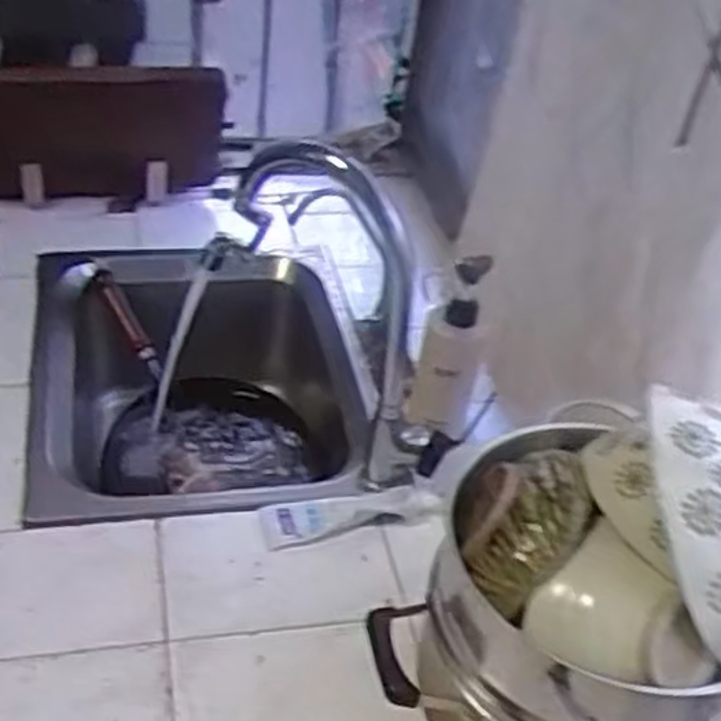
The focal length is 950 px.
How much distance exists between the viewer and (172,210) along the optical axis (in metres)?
1.33

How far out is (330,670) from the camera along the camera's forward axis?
2.643 ft

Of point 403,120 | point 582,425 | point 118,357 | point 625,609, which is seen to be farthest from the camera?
point 403,120

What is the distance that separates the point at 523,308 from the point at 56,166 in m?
0.70

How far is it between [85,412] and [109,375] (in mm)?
63

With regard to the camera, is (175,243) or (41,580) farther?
(175,243)

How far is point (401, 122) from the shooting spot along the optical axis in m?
1.45

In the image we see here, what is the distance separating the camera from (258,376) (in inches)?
51.08

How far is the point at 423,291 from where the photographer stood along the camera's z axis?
114.3 centimetres

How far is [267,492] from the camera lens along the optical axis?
3.133 feet

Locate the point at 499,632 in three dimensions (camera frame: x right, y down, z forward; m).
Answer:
(0.103, 0.202, 0.698)

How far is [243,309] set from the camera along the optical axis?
1.29 m

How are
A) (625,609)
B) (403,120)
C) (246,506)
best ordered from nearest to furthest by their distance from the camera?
(625,609)
(246,506)
(403,120)

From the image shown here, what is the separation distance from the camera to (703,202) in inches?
31.13

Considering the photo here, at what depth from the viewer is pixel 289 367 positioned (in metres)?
1.30

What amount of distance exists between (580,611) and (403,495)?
13.55 inches

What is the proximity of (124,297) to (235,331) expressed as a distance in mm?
158

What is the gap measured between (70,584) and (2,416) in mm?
252

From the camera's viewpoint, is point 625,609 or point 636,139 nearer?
point 625,609

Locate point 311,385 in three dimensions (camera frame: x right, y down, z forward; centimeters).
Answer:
(-6.8, 3.4, 130.0)

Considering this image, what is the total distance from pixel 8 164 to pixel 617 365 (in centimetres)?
86.3

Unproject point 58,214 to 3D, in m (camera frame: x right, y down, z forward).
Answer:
(-0.418, -0.201, 1.308)

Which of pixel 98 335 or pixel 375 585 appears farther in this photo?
pixel 98 335
